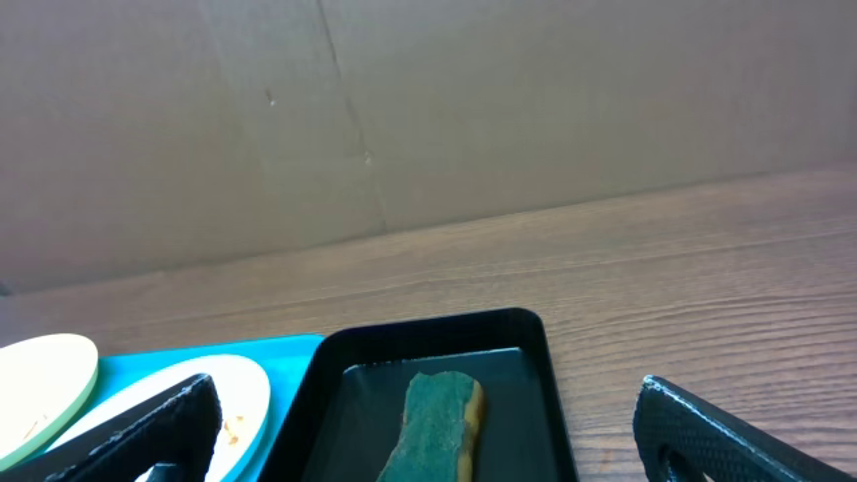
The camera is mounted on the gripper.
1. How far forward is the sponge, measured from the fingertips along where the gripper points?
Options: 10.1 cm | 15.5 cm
15.5 cm
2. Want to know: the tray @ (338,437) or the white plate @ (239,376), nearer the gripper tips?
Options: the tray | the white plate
the tray
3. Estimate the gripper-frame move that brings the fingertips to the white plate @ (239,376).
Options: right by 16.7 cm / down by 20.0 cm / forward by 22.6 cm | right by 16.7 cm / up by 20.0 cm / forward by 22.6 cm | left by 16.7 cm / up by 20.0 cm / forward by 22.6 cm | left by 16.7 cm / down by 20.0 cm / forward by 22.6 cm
left by 16.7 cm / down by 20.0 cm / forward by 22.6 cm
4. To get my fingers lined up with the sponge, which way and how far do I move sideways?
right by 1.3 cm
